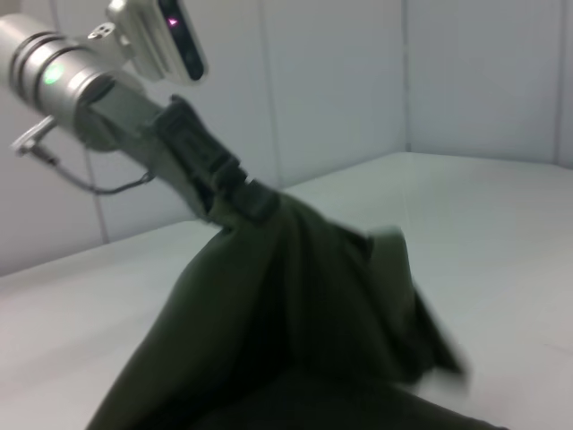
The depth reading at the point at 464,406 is 43 cm.
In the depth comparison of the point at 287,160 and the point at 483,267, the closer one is the point at 483,267.
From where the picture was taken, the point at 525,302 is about 57 cm away.
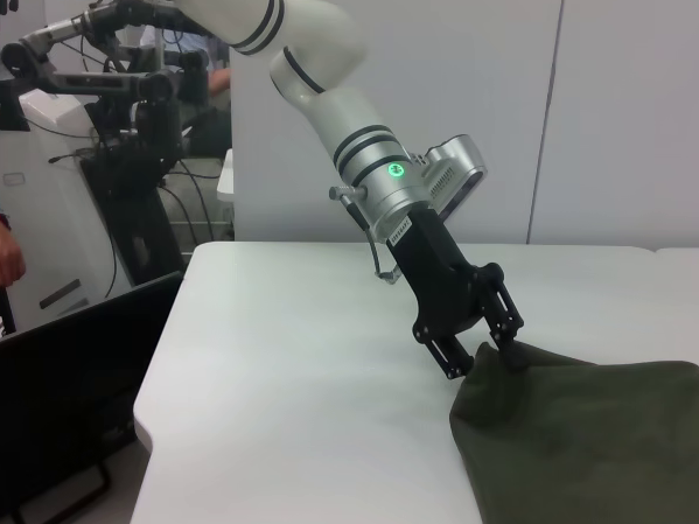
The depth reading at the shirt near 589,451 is 49 cm.
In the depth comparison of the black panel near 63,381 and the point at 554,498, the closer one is the point at 554,498.
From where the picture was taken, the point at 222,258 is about 85 cm away.
